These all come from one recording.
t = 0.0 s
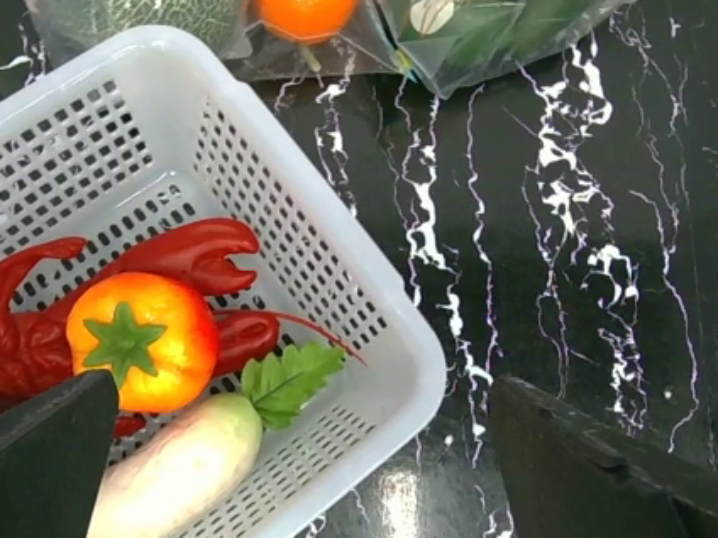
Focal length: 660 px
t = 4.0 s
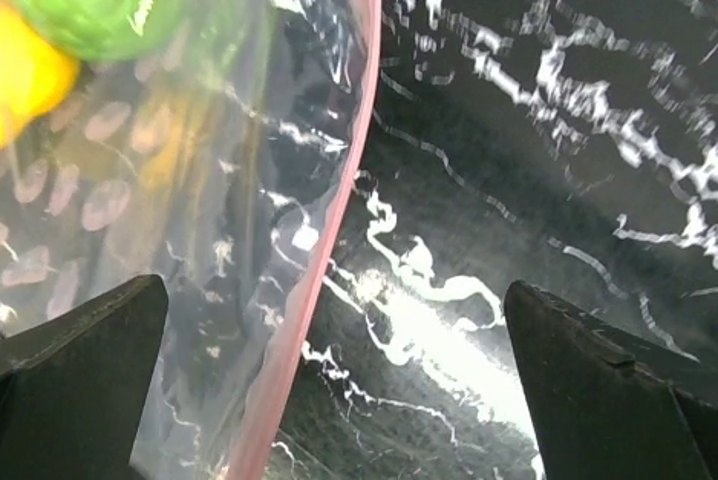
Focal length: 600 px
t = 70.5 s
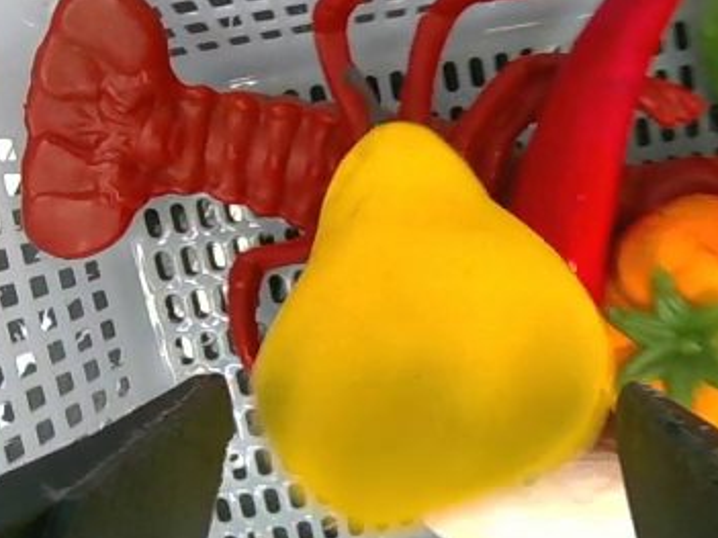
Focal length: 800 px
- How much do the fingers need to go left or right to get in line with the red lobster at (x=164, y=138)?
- Roughly 0.075 m left for the red lobster at (x=164, y=138).
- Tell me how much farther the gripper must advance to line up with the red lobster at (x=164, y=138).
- About 0.100 m.
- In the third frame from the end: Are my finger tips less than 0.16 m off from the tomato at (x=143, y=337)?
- No
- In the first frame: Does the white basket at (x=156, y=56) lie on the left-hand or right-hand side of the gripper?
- Left!
